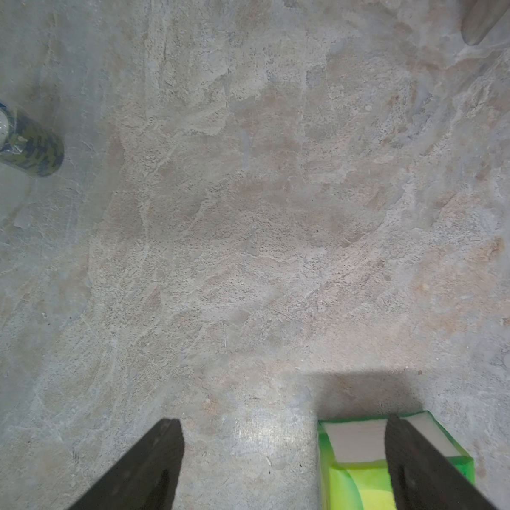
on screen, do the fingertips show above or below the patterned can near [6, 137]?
The fingertips appear below the patterned can near [6, 137] in the picture.
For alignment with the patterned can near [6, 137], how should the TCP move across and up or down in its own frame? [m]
It's 0.197 metres left and 0.074 metres up.
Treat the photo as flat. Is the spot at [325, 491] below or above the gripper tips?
In the photo, the spot at [325, 491] is below the gripper tips.
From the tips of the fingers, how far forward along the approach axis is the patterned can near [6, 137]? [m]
Roughly 0.155 metres.
